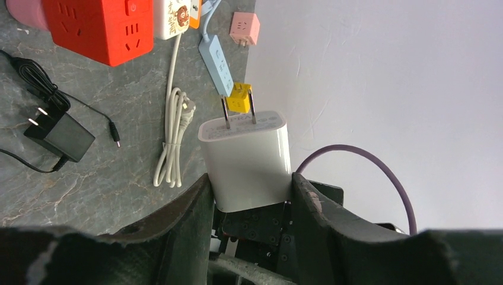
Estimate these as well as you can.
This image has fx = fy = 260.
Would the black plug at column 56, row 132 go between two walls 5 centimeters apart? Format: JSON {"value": true}
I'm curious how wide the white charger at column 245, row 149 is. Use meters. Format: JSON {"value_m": 0.039}
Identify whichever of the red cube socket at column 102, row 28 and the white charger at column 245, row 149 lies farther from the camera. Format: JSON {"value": "red cube socket"}
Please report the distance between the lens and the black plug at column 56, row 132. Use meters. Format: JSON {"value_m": 0.245}
